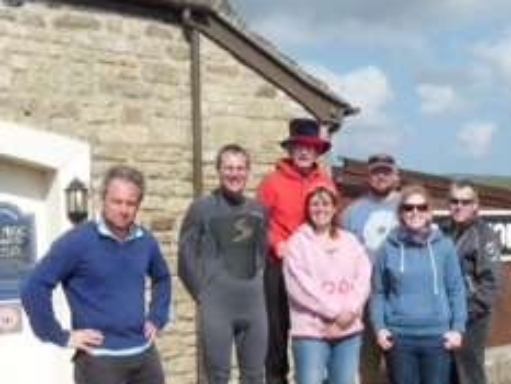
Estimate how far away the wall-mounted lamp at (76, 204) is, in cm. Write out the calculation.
Endpoints: (75, 177), (78, 224)
Real size ~ 36.0 cm
Size in pixels = sqrt((78 - 75)**2 + (224 - 177)**2) = 47 px
Focal length ~ 880 px
Distance = focal length * real size / size in pixels = 880 * 36.0 / 47 = 674.0 cm
